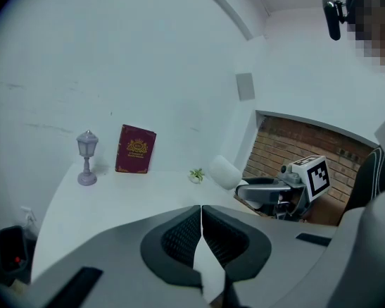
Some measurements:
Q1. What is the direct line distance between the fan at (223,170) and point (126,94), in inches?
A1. 20.2 inches

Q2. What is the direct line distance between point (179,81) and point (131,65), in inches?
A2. 10.0 inches

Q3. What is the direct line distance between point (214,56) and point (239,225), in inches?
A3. 34.5 inches

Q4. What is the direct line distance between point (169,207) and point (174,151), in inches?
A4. 13.8 inches

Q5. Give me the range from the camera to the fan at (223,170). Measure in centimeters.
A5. 18.5 centimeters

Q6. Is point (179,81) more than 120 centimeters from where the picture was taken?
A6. No

